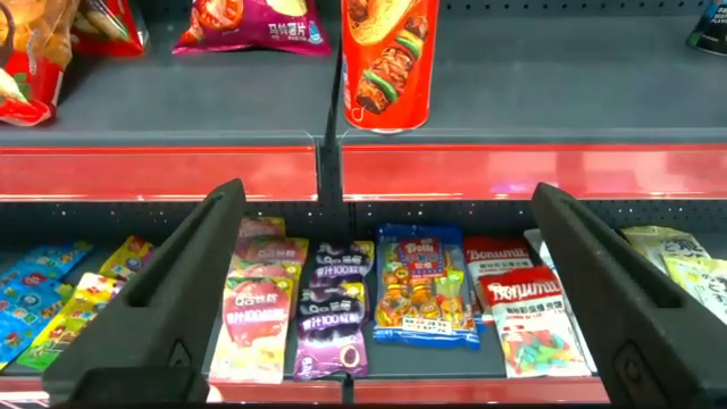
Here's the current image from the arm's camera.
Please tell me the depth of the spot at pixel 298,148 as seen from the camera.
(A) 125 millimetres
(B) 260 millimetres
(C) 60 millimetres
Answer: B
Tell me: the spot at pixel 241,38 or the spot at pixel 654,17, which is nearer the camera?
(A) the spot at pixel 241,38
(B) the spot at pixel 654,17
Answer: A
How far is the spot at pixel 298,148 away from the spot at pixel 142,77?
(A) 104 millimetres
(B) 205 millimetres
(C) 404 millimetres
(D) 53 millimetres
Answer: B
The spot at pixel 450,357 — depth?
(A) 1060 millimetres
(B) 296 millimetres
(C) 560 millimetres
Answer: C
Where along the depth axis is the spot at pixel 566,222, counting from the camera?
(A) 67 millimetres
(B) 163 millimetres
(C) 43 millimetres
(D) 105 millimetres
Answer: D
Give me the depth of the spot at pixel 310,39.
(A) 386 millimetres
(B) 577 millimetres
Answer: A
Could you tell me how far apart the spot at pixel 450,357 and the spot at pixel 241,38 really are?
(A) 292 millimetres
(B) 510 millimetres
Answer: B
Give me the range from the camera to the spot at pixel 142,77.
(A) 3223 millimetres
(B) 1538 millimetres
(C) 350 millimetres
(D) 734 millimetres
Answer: C
